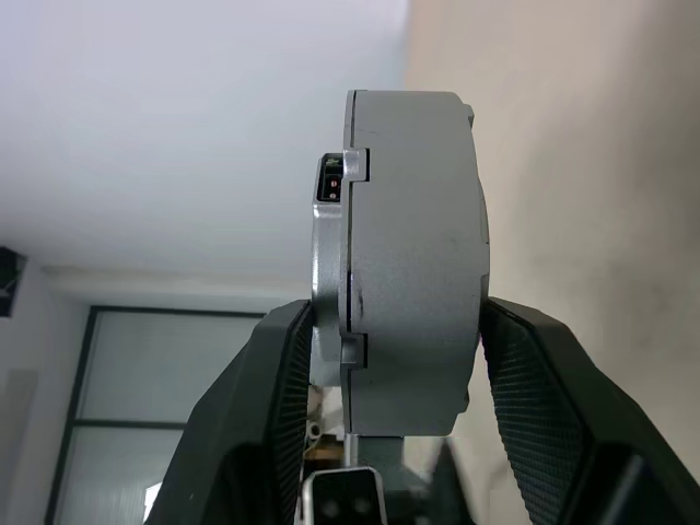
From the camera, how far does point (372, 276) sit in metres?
0.089

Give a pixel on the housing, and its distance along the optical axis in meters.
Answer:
(410, 252), 0.090 meters

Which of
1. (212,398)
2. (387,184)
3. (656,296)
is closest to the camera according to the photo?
(212,398)

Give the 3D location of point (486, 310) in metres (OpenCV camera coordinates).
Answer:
(0.032, 0.011, 0.099)

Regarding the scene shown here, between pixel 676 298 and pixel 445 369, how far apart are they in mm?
99

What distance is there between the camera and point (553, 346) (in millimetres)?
74

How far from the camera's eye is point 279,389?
0.067 meters

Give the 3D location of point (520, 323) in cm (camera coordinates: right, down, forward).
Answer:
(3.4, 1.2, 8.4)

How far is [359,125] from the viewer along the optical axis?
4.20 inches

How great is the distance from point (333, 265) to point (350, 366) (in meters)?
0.023

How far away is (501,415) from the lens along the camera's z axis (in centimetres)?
9.0

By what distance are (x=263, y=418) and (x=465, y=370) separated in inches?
1.92

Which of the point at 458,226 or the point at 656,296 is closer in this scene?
the point at 458,226

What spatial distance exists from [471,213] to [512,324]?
2.5 centimetres

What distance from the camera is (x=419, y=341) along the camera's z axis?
0.295ft

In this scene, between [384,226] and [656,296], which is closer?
[384,226]

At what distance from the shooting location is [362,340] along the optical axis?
89 millimetres

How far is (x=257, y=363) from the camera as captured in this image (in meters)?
0.072
